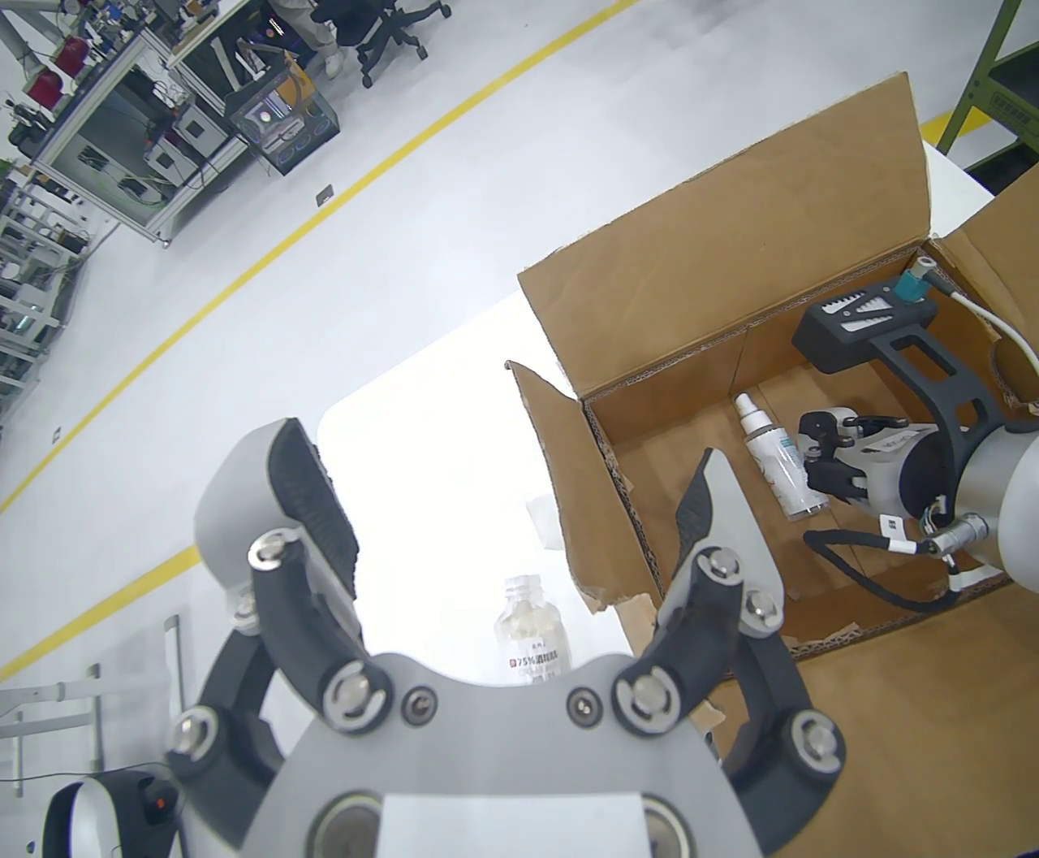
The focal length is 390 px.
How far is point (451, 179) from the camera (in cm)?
174.0
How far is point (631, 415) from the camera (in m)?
0.405
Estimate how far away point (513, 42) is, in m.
1.898
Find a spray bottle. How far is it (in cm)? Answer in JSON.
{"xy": [773, 456], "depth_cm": 38.2}
